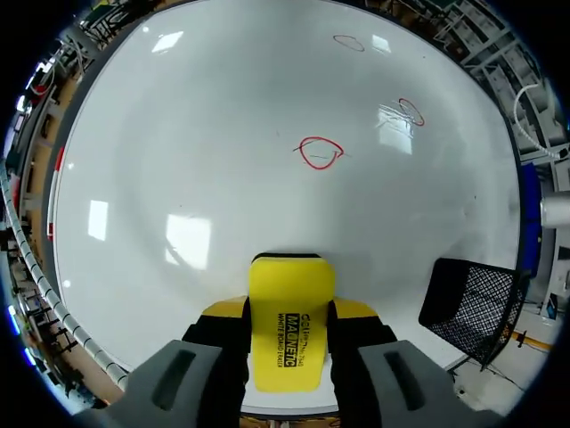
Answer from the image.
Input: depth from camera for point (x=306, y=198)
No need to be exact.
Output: About 13cm.
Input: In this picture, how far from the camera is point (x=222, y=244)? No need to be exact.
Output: Estimated at 12cm.
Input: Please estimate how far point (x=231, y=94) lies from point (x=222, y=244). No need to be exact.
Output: Looks like 12cm.
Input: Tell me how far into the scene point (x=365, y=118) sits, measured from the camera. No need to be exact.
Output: I'd estimate 13cm.
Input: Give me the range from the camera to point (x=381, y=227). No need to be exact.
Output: 13cm or so.
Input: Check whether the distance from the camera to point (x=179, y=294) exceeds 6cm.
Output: Yes
